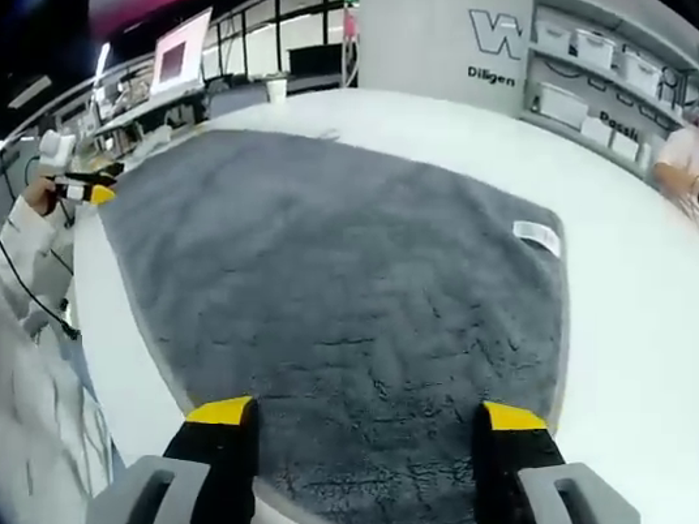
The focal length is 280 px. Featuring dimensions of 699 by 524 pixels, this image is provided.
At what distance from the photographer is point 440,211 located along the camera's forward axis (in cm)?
23.5

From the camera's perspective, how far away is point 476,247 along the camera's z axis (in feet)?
0.644

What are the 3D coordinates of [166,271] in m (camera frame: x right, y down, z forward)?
(-0.148, 0.006, 0.187)

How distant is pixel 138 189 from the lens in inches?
13.02

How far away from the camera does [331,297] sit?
16.4 centimetres

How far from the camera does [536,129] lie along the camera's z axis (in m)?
0.669

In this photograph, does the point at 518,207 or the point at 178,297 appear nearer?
the point at 178,297

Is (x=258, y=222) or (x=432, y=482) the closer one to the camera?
(x=432, y=482)

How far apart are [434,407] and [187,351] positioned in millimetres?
139

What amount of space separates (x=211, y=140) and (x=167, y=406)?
0.535 m

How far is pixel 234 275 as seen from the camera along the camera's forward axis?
0.181m

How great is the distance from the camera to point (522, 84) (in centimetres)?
196.5

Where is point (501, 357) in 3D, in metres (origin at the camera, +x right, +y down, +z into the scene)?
(0.083, 0.052, 0.128)

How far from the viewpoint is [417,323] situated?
14.8 cm

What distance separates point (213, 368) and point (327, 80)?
333.2 centimetres

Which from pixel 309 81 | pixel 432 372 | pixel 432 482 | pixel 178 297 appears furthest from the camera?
pixel 309 81

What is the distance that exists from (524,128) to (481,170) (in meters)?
0.555

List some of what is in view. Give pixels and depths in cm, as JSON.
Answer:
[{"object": "towel", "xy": [343, 293], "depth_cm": 16.6}, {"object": "small white label", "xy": [536, 236], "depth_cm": 20.9}]
